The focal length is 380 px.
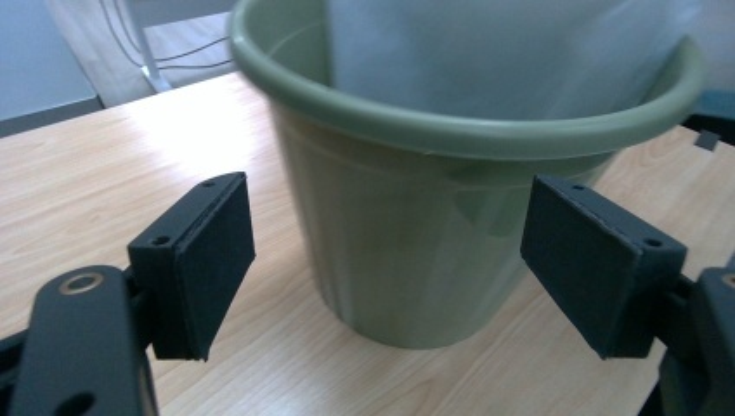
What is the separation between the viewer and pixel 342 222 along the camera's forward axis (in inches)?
7.18

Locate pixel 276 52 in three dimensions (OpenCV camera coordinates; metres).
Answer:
(-0.053, -0.091, 0.219)

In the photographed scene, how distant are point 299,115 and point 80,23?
2.98 m

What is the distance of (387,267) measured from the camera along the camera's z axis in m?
0.19

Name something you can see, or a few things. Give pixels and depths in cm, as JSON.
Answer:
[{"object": "bucket", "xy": [451, 174], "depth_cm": 13.7}]

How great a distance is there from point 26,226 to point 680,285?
45.2 centimetres

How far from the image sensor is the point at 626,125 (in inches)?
4.72

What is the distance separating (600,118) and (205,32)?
8.607ft

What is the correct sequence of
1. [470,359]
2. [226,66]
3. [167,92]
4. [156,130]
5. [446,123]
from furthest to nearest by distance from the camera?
[226,66], [167,92], [156,130], [470,359], [446,123]

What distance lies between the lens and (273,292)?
0.973 ft

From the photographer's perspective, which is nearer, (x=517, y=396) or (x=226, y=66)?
(x=517, y=396)

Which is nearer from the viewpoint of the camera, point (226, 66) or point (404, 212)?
point (404, 212)

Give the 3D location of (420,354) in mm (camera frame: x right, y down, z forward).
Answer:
(37, 103, 264)

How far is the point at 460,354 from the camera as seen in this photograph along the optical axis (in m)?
0.27

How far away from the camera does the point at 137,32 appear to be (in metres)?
1.62

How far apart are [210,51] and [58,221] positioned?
204.8 cm

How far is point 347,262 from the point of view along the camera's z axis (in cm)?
20.7

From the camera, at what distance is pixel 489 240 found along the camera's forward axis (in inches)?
6.70
